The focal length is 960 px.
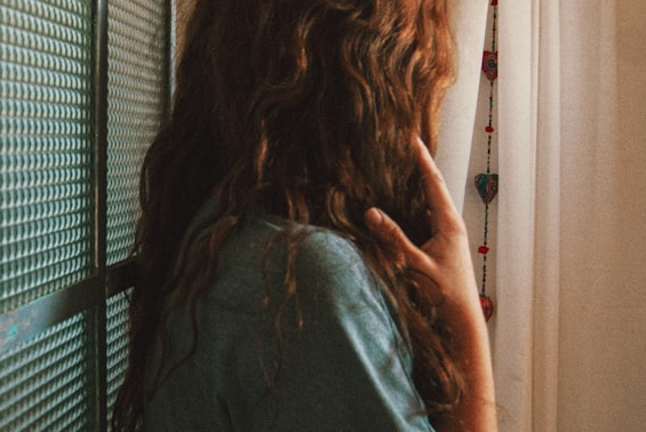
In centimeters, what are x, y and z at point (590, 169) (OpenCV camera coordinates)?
(55, -10, 204)

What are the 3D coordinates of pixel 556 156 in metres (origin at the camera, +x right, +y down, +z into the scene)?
(0.48, -0.12, 2.01)

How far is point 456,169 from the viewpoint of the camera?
6.25ft

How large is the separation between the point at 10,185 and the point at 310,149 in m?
0.27

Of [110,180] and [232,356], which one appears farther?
[110,180]

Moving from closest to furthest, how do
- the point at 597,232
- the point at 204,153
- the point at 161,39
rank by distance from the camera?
the point at 204,153 < the point at 161,39 < the point at 597,232

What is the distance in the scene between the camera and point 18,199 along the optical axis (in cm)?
76

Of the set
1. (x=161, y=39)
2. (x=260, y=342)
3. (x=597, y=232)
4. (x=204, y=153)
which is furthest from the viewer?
(x=597, y=232)

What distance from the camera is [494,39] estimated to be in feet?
6.57

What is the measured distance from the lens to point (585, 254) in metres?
2.05

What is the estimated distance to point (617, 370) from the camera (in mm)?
2084

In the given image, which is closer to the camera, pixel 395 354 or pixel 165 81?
pixel 395 354

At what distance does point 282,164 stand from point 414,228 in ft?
0.78

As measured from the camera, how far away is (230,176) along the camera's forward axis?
0.84m

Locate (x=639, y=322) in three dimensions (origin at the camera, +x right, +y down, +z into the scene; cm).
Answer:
(67, 23, 208)

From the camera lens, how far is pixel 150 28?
3.79ft

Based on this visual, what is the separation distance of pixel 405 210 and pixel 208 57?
26 centimetres

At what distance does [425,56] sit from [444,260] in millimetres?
209

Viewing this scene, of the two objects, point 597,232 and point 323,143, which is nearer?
point 323,143

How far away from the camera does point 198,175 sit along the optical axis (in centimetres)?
97

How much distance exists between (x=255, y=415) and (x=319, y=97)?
0.93ft

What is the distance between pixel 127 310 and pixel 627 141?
1311 millimetres

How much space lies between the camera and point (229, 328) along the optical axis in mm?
774
